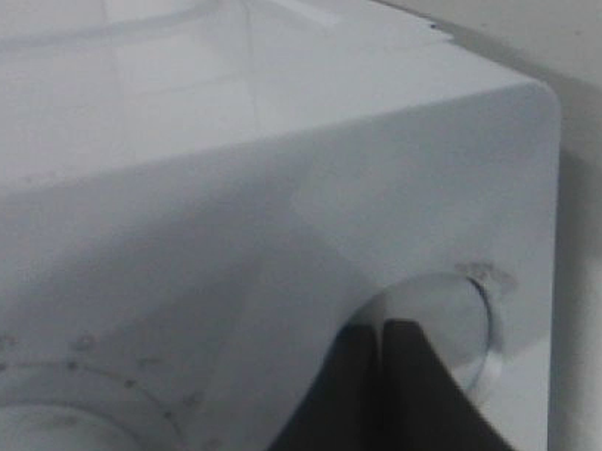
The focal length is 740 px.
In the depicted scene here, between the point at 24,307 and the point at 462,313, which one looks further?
the point at 462,313

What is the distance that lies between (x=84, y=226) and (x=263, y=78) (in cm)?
4.7

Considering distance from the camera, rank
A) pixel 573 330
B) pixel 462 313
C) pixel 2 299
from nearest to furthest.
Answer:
pixel 2 299 → pixel 462 313 → pixel 573 330

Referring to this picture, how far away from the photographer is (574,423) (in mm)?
161

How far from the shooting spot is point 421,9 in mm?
187

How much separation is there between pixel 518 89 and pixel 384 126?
0.083 ft

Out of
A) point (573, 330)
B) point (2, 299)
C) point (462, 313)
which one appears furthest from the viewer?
point (573, 330)

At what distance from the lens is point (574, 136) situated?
0.139 meters

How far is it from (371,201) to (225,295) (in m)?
0.026

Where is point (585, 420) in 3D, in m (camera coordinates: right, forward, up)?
(0.061, 0.157, -0.042)

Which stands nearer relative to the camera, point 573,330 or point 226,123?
point 226,123

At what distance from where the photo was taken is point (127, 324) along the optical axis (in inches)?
4.01

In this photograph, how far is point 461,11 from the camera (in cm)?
17.0

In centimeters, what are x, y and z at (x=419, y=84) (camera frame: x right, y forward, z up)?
(2.0, 12.1, 2.4)

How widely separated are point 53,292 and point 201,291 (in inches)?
0.74

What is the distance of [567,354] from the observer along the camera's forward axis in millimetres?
158

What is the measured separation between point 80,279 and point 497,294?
0.069 meters

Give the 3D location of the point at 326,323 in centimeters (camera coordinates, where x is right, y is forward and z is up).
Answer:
(0.4, 11.4, -1.5)

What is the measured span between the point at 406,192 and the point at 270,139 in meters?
0.023

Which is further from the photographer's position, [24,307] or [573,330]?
[573,330]

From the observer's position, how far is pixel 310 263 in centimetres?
11.0

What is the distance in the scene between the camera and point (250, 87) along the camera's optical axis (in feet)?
0.413

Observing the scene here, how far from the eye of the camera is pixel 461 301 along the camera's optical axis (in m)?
0.124
